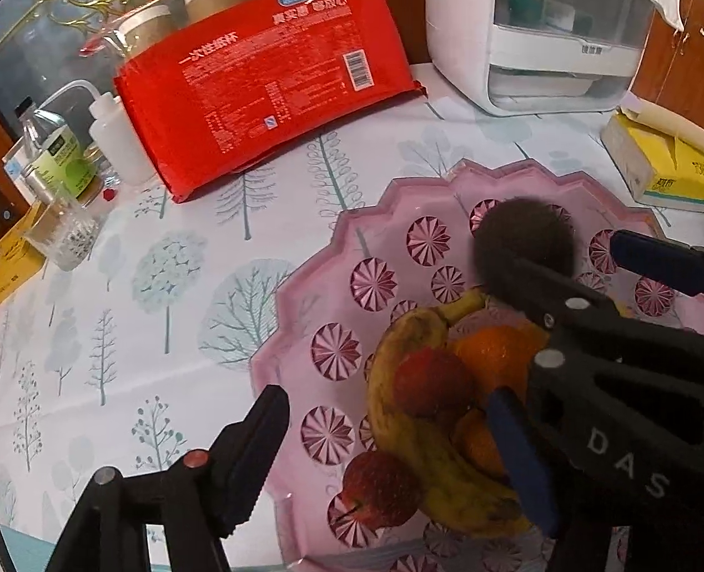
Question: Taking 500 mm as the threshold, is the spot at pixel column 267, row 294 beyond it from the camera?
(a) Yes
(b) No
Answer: b

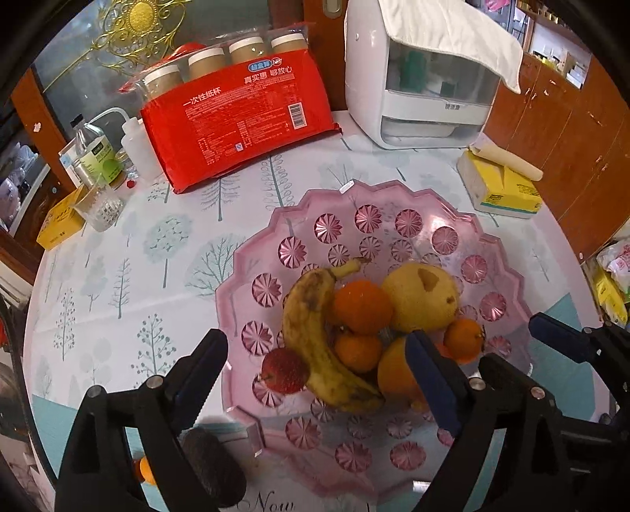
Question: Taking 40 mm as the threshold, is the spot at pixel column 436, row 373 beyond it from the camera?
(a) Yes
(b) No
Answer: a

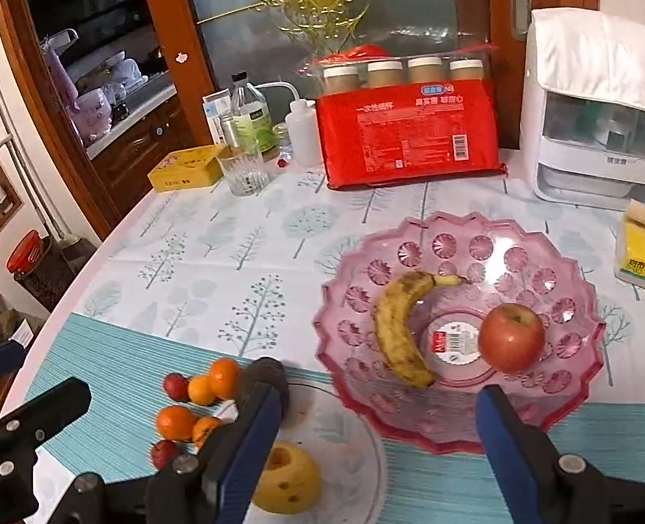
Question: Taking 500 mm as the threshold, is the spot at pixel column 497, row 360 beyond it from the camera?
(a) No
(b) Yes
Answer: a

